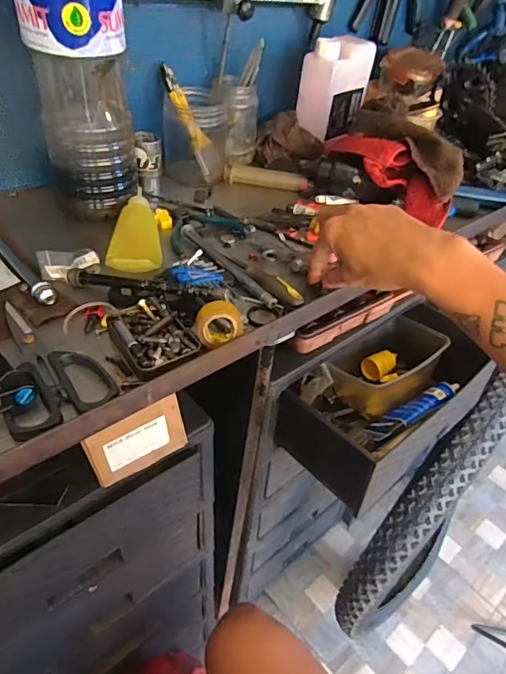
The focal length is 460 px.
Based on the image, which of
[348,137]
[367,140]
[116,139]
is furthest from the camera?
[348,137]

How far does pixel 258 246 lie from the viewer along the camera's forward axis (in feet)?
1.91

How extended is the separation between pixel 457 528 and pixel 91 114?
4.263 ft

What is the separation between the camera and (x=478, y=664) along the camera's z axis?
996mm

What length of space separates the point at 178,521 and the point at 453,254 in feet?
1.48

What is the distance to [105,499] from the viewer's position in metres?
0.45

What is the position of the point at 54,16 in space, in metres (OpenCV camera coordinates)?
(-0.188, -0.305, 0.453)

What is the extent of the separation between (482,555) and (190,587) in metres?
0.85

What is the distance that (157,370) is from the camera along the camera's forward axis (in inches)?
15.78

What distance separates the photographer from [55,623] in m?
0.53

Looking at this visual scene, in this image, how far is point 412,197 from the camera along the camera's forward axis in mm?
617

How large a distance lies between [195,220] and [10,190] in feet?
0.84

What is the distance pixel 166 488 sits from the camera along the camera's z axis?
510 millimetres

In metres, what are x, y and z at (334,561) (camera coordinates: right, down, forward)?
(0.211, 0.579, 1.152)

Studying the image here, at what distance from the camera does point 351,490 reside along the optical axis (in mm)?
560

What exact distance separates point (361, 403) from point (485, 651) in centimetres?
76.9

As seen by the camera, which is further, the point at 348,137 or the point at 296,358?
the point at 348,137

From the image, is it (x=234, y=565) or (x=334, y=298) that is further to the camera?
(x=234, y=565)

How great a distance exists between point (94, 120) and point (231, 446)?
435 millimetres

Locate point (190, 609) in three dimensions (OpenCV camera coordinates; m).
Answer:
(-0.112, 0.501, 0.826)

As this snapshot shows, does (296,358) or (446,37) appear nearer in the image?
(296,358)

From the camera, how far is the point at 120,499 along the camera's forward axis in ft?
1.52

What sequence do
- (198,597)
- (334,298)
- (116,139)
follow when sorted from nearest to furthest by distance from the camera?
(334,298), (116,139), (198,597)
